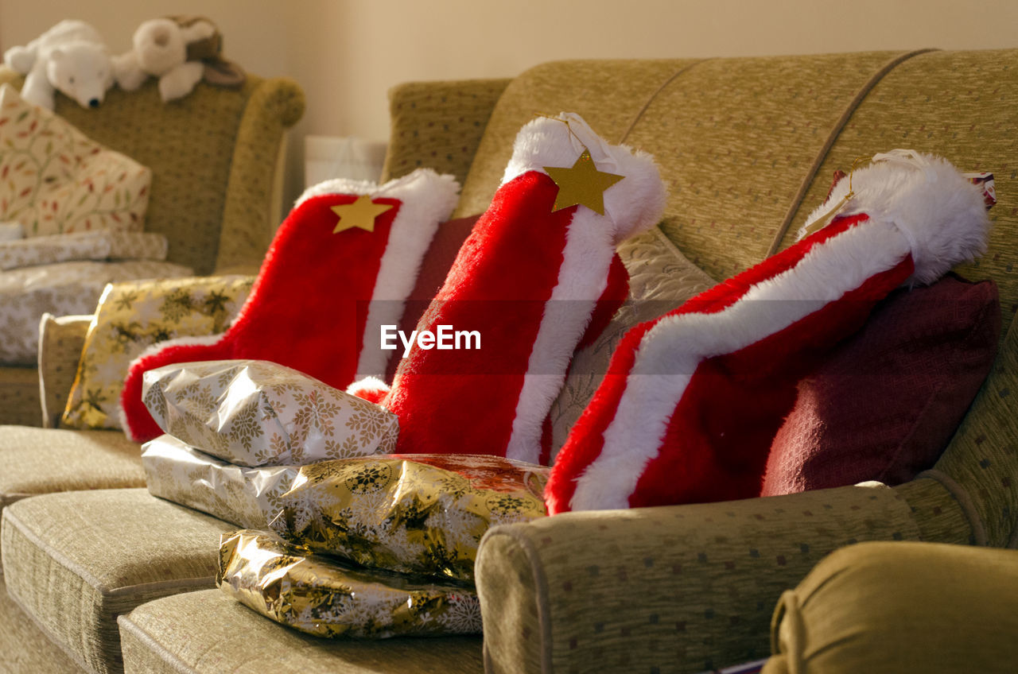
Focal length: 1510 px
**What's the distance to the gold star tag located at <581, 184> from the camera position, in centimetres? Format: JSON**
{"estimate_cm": 159.9}

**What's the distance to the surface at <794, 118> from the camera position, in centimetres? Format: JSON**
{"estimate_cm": 165.0}

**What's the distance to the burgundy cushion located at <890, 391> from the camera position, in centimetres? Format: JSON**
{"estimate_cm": 126.9}

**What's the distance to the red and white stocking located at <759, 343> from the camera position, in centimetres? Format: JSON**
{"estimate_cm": 124.0}

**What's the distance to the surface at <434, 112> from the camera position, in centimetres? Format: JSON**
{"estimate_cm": 223.2}

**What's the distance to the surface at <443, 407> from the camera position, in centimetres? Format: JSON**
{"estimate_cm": 157.0}

